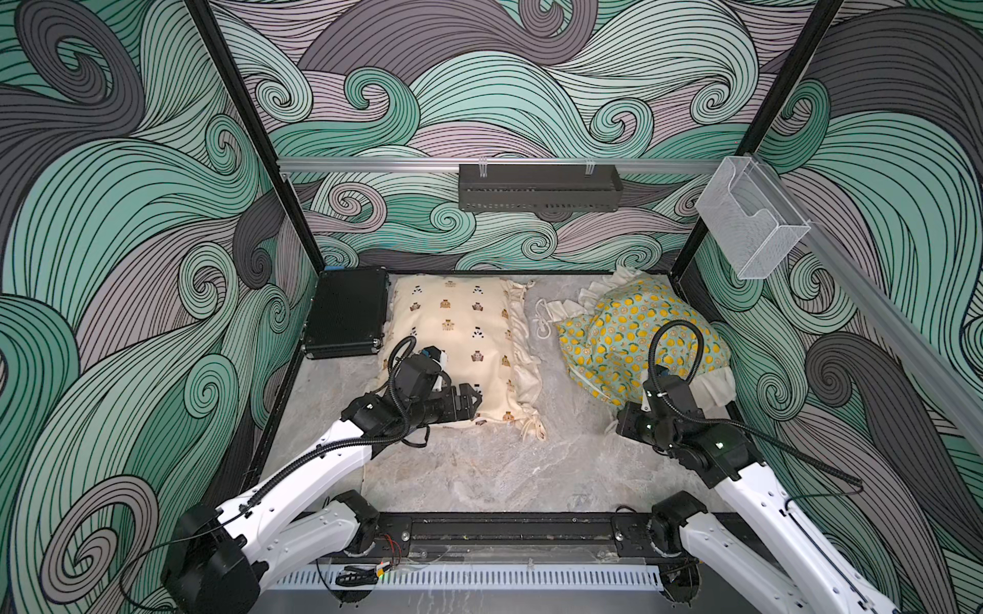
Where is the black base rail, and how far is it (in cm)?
(517, 534), 76.0 cm
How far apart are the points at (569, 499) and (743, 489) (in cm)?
39.7
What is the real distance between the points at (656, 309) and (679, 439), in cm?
50.0
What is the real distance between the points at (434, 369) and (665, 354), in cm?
59.8
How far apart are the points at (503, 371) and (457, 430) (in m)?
0.177
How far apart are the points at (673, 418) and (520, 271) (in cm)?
77.6
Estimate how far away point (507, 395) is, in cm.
87.5
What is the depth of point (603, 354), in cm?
98.2
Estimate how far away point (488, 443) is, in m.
0.878
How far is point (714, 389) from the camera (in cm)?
93.3
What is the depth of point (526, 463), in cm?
84.8
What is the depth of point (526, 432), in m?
0.859
